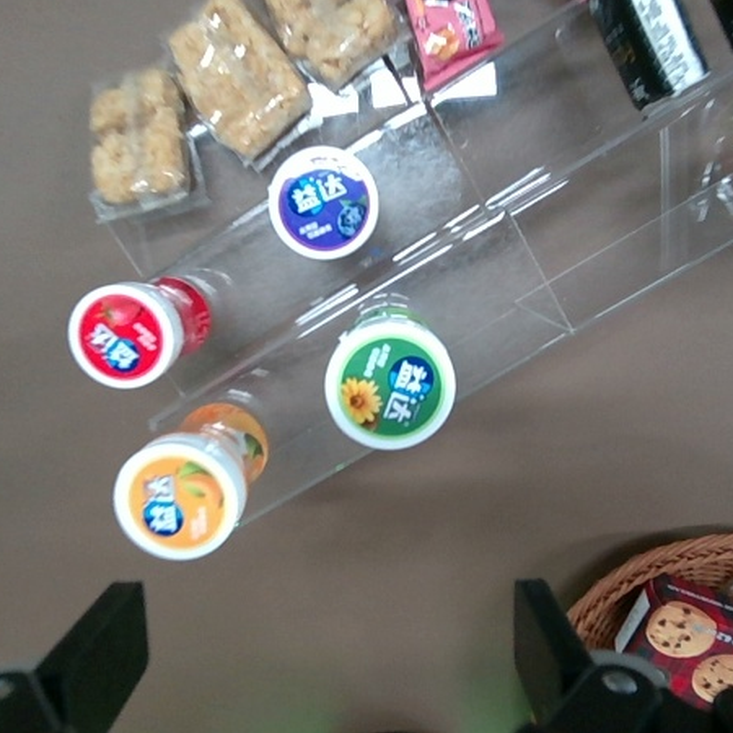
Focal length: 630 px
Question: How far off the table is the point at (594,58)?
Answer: About 0.0 in.

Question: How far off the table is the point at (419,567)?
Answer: About 0.0 in.

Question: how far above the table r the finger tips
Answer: About 13.6 in.

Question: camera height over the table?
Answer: About 19.2 in.

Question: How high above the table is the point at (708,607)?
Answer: About 2.9 in.

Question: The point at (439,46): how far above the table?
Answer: About 2.5 in.

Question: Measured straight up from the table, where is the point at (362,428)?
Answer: About 9.1 in.

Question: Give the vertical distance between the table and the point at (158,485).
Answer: About 9.2 in.

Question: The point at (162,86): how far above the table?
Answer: About 1.2 in.

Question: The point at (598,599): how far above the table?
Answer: About 1.9 in.

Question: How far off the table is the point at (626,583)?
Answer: About 1.9 in.

